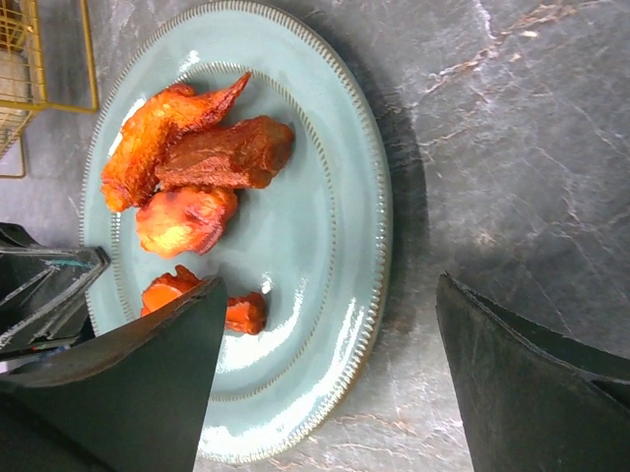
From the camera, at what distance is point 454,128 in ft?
0.47

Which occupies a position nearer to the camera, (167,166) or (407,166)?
(407,166)

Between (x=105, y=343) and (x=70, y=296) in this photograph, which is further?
(x=70, y=296)

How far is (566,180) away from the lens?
0.12 m

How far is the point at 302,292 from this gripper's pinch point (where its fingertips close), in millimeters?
40

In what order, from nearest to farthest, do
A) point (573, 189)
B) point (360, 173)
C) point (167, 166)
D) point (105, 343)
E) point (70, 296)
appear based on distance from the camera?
point (105, 343) → point (573, 189) → point (360, 173) → point (167, 166) → point (70, 296)

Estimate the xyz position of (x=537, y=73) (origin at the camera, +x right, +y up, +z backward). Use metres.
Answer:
(0.068, 0.049, -0.125)

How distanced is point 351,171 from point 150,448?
0.359 feet

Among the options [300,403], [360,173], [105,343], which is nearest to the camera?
[105,343]

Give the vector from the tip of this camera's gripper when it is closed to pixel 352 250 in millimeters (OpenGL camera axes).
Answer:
(9, 12, -13)

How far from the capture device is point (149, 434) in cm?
8.8

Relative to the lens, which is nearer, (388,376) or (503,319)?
(503,319)

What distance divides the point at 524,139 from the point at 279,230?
0.363 feet

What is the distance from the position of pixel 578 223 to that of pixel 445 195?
4.3 centimetres

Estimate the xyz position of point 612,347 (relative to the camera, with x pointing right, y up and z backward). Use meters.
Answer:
(0.085, -0.032, -0.116)

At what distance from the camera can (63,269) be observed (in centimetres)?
27.1

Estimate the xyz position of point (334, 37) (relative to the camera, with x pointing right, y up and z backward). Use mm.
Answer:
(8, 84, -180)

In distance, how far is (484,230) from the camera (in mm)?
140

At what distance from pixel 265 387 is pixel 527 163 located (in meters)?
0.15

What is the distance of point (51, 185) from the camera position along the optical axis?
474 millimetres

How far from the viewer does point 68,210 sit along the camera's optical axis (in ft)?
1.44

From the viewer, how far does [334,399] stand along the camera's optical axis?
0.552ft

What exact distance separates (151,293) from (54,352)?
14.4 cm

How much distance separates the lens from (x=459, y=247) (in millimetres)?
147

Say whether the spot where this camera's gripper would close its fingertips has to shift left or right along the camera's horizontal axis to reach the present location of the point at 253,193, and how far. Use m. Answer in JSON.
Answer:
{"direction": "left", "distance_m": 0.035}

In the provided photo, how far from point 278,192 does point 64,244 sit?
14.11 inches

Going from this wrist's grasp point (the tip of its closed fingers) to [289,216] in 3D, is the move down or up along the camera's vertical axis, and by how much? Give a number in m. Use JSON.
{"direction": "up", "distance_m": 0.026}
